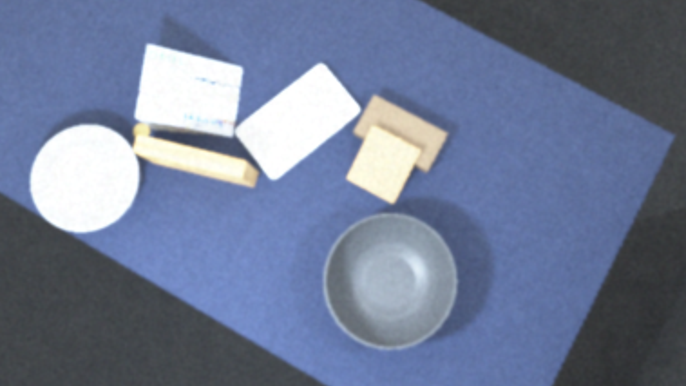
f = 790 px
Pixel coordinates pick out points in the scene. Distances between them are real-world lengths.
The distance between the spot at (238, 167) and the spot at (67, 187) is 11.0 in.
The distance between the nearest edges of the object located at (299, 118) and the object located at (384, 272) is 5.4 in.
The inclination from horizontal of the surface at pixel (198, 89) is 34°.
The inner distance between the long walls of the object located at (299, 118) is 3.6 in.
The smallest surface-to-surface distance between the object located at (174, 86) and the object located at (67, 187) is 1.4 in.
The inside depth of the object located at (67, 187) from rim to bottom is 1.8 in.
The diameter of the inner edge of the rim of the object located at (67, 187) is 5.5 in.
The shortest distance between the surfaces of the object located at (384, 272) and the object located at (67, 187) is 11.3 in.
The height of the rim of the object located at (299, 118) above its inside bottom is 0.4 in.
